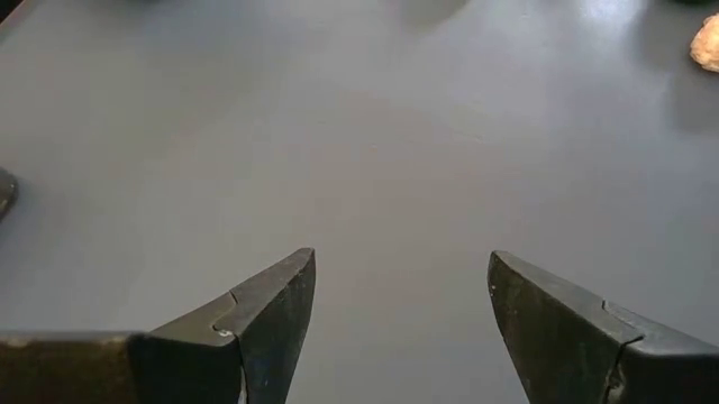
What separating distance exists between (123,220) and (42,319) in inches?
2.79

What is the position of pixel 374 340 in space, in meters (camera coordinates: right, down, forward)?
(0.007, 0.076, 0.205)

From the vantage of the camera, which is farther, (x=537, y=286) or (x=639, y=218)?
(x=639, y=218)

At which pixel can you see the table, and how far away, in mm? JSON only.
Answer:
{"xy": [399, 296], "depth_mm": 215}

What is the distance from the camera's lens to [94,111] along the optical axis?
282 mm

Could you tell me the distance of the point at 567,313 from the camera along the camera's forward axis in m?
0.067

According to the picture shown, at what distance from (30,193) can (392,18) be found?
0.310 meters

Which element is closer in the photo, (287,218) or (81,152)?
(287,218)

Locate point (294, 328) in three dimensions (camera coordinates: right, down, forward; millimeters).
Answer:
(-16, 30, 88)

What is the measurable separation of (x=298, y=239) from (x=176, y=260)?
0.254 ft

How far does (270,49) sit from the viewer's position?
306 millimetres

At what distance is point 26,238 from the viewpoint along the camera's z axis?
238 mm

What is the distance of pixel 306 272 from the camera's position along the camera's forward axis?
9.5cm

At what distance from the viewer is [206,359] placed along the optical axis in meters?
0.051

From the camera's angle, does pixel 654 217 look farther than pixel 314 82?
No

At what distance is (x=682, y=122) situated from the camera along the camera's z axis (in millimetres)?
264

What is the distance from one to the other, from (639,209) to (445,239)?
13.1cm

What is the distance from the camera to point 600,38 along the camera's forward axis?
0.303 meters
